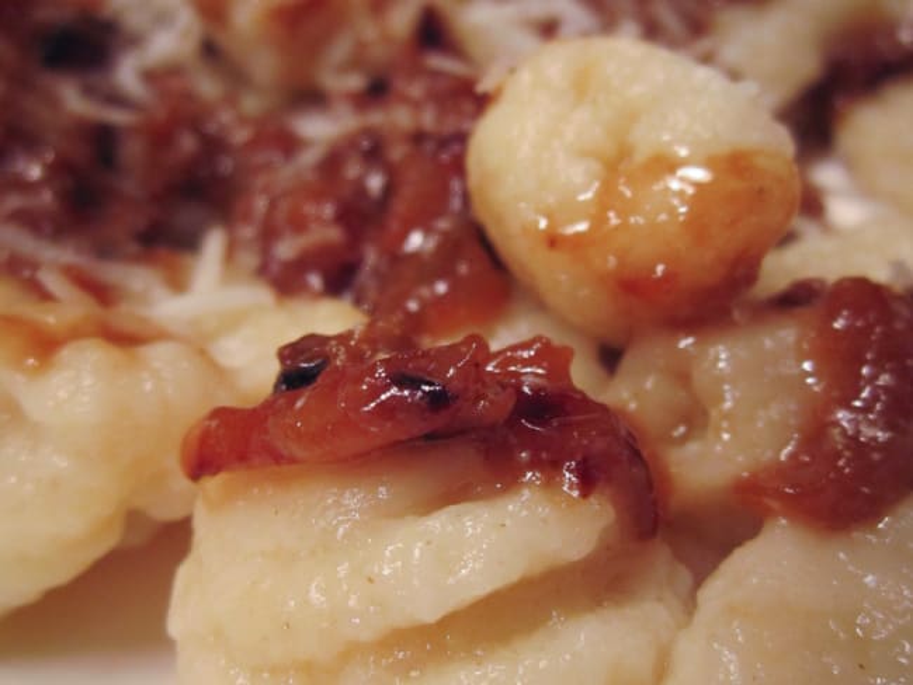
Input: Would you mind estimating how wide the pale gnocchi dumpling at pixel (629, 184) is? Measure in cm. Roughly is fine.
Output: Approx. 2 cm
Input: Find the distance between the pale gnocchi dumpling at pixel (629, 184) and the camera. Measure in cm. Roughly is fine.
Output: Approx. 9 cm
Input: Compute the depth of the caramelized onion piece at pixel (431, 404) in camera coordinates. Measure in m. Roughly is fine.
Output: Approx. 0.08 m
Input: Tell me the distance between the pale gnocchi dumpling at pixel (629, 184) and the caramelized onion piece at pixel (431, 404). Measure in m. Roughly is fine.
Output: Approx. 0.02 m
